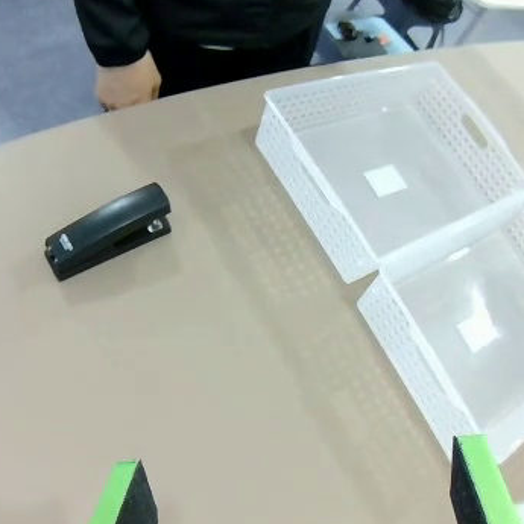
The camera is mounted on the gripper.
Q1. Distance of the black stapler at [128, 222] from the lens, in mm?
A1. about 465 mm

